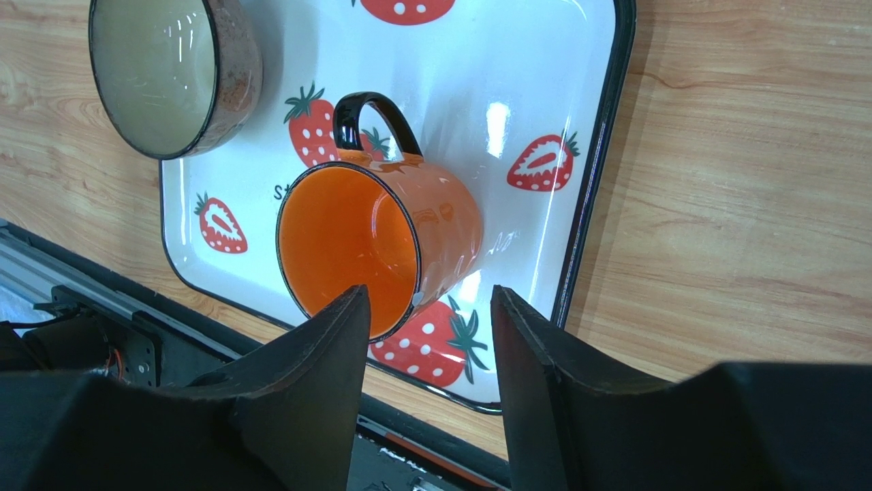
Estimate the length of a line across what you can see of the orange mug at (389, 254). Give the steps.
Real size ≈ 8.5 cm
Edges: (313, 167), (431, 303)
Size in the image = √((431 - 313)² + (303 - 167)²) = 180 px
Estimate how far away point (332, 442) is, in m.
0.094
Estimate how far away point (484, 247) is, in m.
0.270
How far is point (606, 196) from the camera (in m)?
0.235
